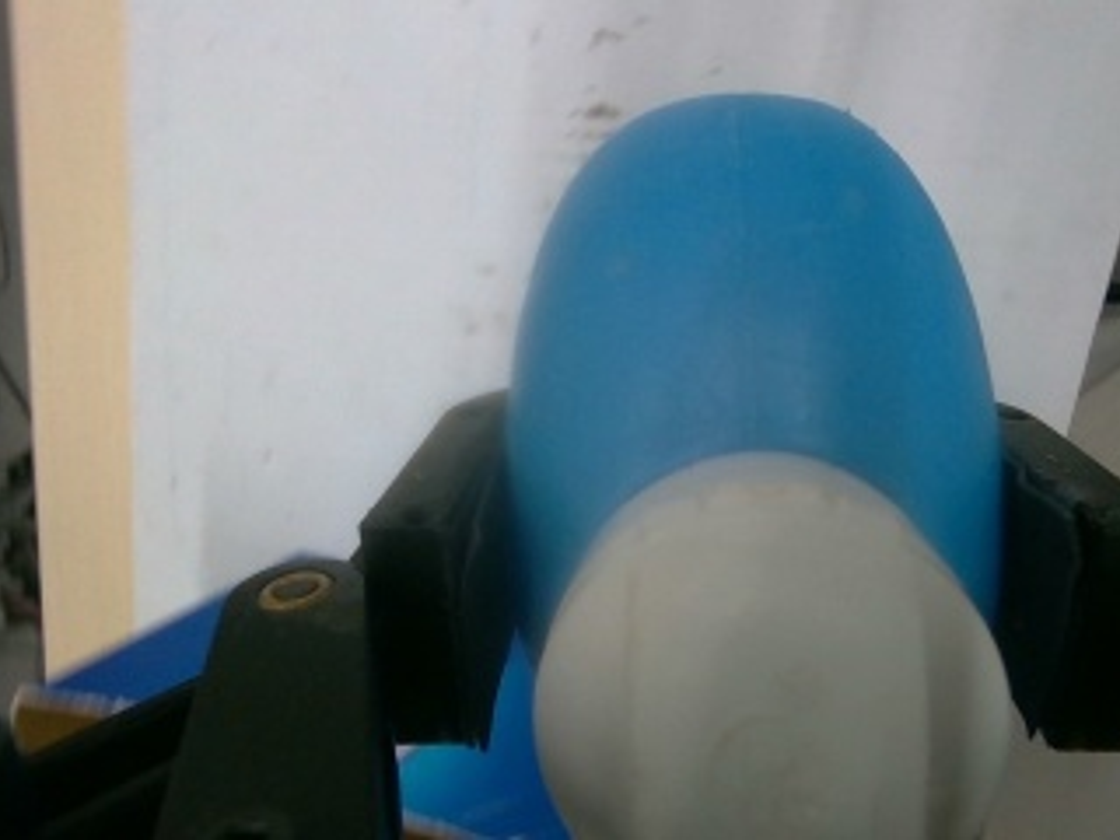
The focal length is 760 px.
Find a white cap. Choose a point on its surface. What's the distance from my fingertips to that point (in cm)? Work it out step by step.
Where the fingertips would meet: pixel (727, 464), depth ≈ 11.2 cm
White cap: pixel (775, 687), depth ≈ 5.8 cm
Ahead = object depth - fingertip depth = 5.8 - 11.2 = -5.4 cm
Right of the fingertips ≈ -0.1 cm
Down from the fingertips ≈ 1.4 cm
Straight-line distance = √(ahead² + right² + down²) = √((-5.4)² + (-0.1)² + 1.4²) = 5.6 cm
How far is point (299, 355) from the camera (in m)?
0.42
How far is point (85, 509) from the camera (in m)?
0.49
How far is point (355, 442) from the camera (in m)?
0.42
